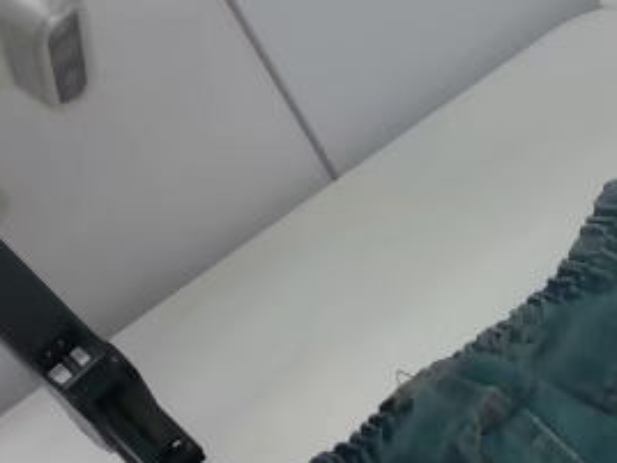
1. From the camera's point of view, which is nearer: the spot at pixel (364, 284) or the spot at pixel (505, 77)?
The spot at pixel (364, 284)
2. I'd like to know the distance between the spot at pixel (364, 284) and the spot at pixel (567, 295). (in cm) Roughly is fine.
16 cm
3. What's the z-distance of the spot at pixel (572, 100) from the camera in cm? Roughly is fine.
78 cm
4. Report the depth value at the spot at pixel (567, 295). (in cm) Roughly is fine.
58 cm
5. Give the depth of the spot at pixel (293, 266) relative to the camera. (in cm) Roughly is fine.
79 cm
